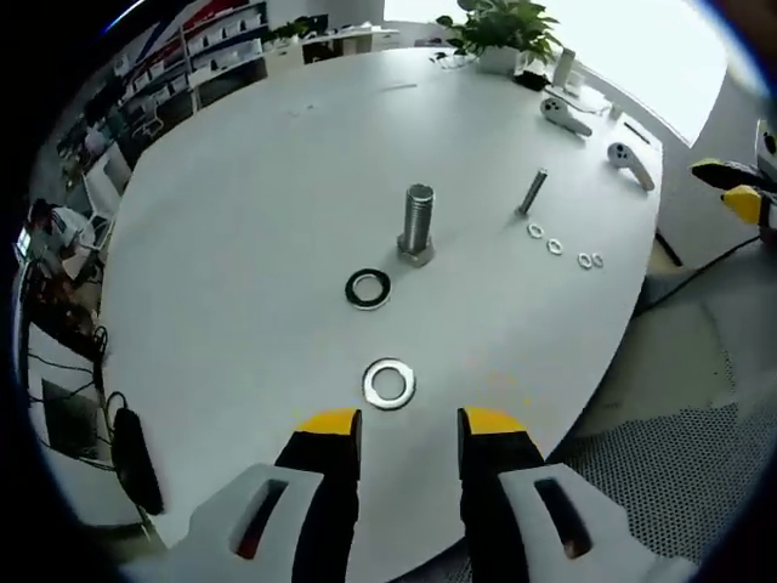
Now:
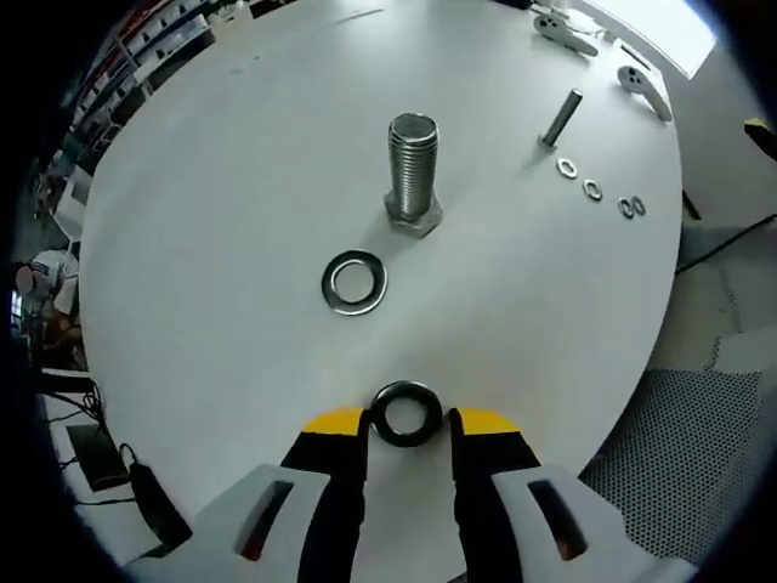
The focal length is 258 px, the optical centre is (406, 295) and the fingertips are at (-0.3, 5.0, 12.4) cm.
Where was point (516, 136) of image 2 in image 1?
[499, 205]
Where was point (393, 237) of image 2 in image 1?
[399, 264]
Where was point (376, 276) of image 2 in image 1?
[385, 286]
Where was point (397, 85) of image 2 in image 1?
[422, 151]
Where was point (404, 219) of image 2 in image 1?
[409, 252]
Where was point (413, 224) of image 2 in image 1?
[414, 256]
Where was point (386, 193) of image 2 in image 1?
[400, 234]
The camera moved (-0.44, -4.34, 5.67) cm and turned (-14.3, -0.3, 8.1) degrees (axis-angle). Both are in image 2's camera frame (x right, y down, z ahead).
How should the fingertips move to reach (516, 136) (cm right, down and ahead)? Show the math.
In image 1: (499, 205)
Lens distortion: too large to triangulate
Depth ≈ 16.1 cm
Right of the camera ≈ 8.7 cm
Down from the camera ≈ -12.5 cm
From the fingertips = (right, down, depth) - fingertips = (8.7, -12.5, 16.1) - (-0.3, 5.0, 12.4) = (9.0, -17.5, 3.7) cm
Would the fingertips close on that exact spot? no
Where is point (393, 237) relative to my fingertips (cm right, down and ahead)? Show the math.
In image 1: (399, 264)
Lens distortion: small
Without the rotation = (399, 264) rotated by (14.3, 0.3, -8.1) degrees = (391, 197)
Parallax in y = 197 - 237 = -40 px
Pixels from centre = 197 - 295 = -98 px
Depth = (focal length · move down - pixels from centre · move ahead) / parallax = (258 · (-4.34) - (-98) · 5.67) / (-40) = (-1119.72 - (-555.66)) / (-40) = -564.06 / (-40) = 14.1 cm
Right of the camera = (x - centre x) · depth / focal length = (393 - 406) · 14.1 / 258 = -0.7 cm
Down from the camera = (y - centre y) · depth / focal length = (237 - 295) · 14.1 / 258 = -3.2 cm
From the fingertips = (right, down, depth) - fingertips = (-0.7, -3.2, 14.1) - (-0.3, 5.0, 12.4) = (-0.4, -8.2, 1.7) cm
Would the fingertips close on that exact spot? no
